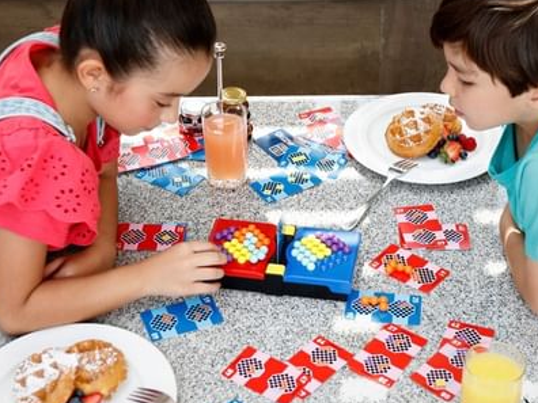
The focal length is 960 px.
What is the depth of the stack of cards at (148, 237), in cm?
147.3
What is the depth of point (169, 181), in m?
1.598
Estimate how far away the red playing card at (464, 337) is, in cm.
128.0
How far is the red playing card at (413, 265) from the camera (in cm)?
138.8
